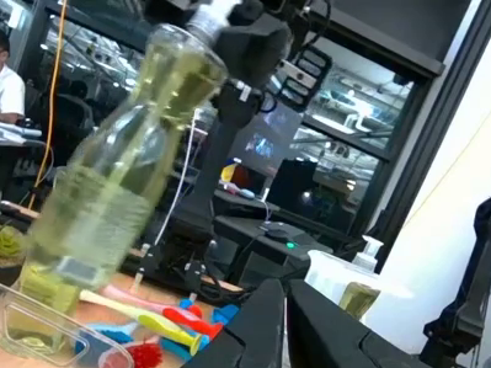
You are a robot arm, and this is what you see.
Q1. How far from the tips of my gripper is the bottle seen at (99, 208), in centimeters?
A1. Roughly 25.3cm

